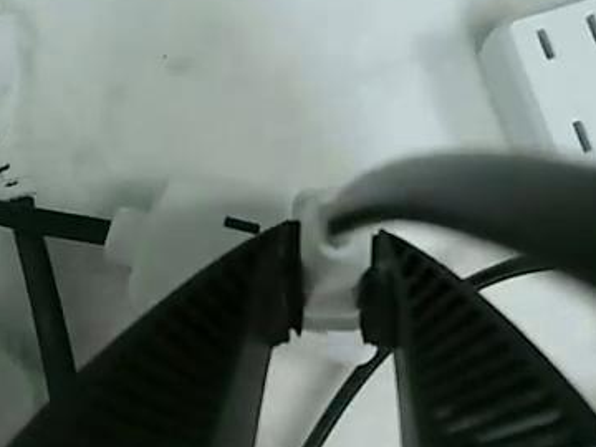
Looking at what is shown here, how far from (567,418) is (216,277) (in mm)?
55

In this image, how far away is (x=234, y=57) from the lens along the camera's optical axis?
0.177 meters

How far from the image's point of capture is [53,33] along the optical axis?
177mm

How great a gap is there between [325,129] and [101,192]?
5.2 centimetres

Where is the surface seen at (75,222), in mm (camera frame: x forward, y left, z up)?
(160, 46, 0)

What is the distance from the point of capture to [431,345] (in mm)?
104

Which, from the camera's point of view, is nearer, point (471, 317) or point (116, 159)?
point (471, 317)

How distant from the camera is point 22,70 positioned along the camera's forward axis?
17.4 centimetres

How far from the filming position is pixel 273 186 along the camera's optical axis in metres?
0.172

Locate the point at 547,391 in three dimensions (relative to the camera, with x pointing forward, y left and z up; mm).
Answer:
(92, -30, -20)

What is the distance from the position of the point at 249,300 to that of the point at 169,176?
6.5 cm

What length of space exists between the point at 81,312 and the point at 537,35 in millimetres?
116

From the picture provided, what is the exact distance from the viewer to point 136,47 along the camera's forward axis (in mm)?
177

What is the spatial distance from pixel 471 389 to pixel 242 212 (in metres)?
0.084

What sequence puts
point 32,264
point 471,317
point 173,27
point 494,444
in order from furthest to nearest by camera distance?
point 173,27
point 32,264
point 471,317
point 494,444

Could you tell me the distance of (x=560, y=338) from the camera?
170 millimetres

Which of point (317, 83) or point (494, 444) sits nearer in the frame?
point (494, 444)

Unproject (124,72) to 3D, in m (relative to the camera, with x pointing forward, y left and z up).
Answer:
(0.176, 0.040, 0.035)

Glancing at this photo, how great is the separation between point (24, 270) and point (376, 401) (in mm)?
78

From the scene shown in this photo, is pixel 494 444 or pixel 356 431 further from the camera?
pixel 356 431

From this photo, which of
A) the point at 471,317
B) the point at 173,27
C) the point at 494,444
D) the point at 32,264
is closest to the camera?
the point at 494,444

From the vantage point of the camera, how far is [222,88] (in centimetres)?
17.6

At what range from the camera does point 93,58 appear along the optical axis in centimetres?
17.6
